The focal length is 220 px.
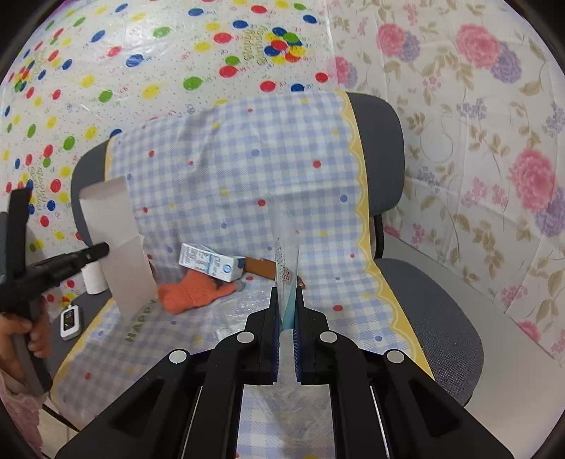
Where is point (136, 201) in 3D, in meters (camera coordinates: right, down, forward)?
(-0.313, -0.084, 0.377)

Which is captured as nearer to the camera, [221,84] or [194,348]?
[194,348]

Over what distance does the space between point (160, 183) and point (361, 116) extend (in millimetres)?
422

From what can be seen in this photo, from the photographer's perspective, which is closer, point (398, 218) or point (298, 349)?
point (298, 349)

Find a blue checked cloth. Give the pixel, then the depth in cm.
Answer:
[247,177], 39.6 cm

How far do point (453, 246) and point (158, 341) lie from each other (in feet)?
2.014

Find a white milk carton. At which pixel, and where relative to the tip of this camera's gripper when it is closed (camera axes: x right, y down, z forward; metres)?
(212, 263), offset (-0.124, 0.002, 0.224)

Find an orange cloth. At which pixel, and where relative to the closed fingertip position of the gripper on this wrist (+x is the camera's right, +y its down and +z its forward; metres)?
(191, 293), offset (-0.164, 0.054, 0.216)

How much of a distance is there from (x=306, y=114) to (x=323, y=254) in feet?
0.940

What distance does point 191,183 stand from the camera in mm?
378

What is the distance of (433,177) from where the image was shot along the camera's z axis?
0.409m

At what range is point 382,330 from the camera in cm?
26.4

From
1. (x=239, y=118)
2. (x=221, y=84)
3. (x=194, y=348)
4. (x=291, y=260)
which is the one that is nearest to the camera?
(x=291, y=260)

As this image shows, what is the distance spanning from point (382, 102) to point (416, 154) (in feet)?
0.517

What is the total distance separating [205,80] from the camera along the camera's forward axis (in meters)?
0.459

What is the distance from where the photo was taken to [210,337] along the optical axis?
271 millimetres

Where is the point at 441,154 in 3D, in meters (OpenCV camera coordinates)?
(0.350, -0.194, 0.366)

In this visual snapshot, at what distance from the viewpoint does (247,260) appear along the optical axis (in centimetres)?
42.7

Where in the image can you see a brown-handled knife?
(261, 267)

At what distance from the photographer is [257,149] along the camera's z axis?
38.5 cm

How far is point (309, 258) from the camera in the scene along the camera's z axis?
44.7cm

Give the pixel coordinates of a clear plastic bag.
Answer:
(288,268)

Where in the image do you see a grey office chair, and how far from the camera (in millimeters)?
[381, 148], 380 millimeters
